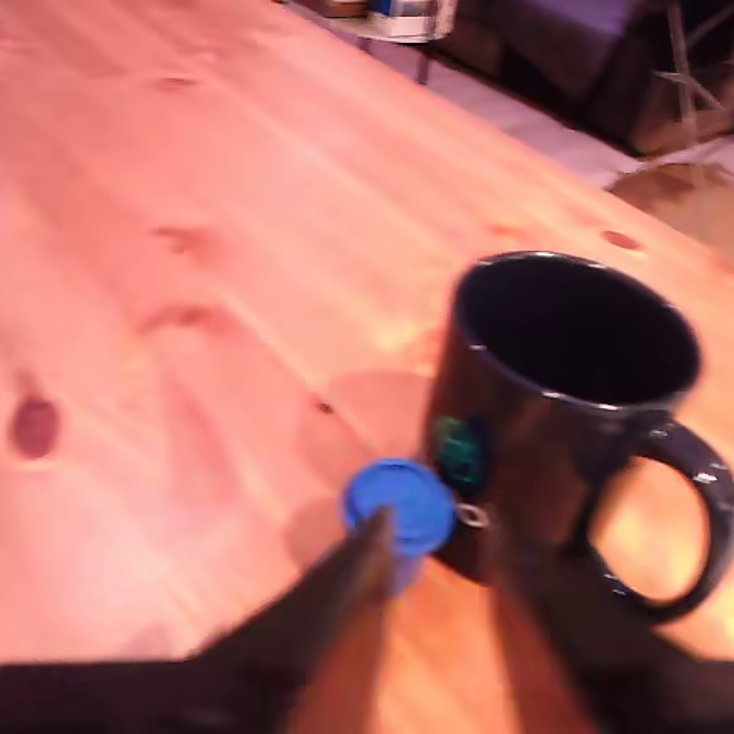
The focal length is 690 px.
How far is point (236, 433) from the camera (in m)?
0.289
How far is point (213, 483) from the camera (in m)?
0.268
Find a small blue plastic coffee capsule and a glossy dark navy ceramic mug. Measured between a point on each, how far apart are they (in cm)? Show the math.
Small blue plastic coffee capsule: pixel (401, 485), depth: about 22.5 cm
Glossy dark navy ceramic mug: pixel (572, 363), depth: about 28.5 cm
Offset across the image: about 8.1 cm
Depth offset = 28.5 - 22.5 = 6.0 cm
Total distance = sqrt(offset across the image^2 + depth offset^2) = sqrt(8.1^2 + 6.0^2) = 10.1 cm
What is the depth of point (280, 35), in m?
0.667
